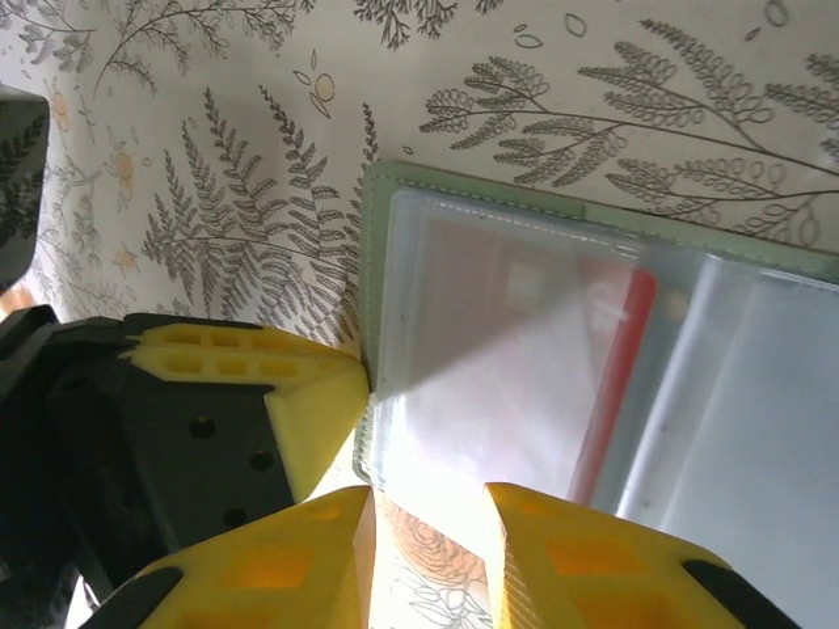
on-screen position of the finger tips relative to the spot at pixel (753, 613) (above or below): above
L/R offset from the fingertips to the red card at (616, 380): 40 millimeters to the right
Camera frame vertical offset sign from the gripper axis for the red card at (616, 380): up
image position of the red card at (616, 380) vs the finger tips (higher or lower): higher
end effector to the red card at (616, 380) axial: 22 millimeters
